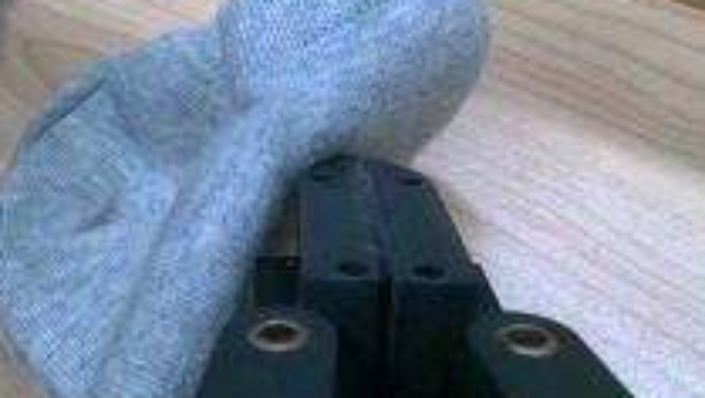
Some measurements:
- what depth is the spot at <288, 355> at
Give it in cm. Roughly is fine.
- I'd estimate 7 centimetres.
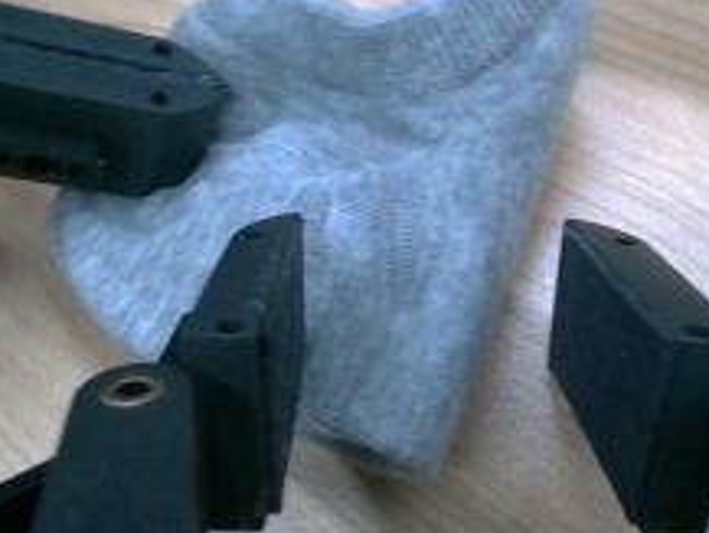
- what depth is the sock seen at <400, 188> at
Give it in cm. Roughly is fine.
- I'd estimate 10 centimetres.
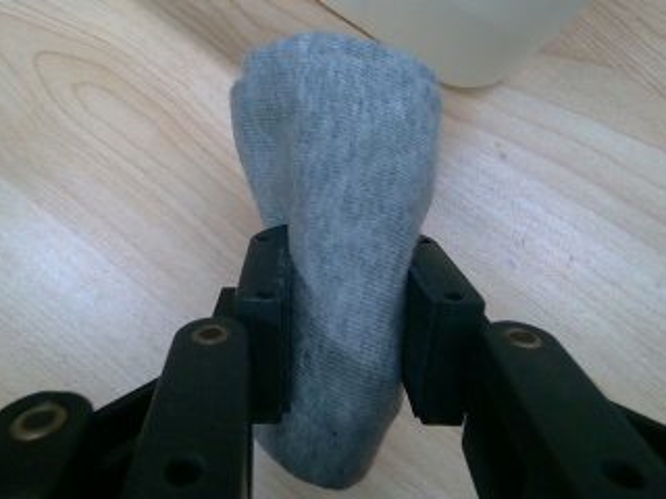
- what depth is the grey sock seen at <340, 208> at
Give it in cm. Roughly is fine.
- I'd estimate 8 centimetres.
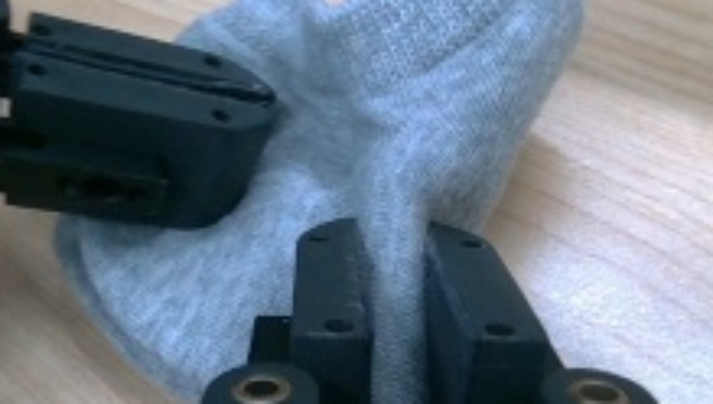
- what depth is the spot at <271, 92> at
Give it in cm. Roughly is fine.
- I'd estimate 11 centimetres.
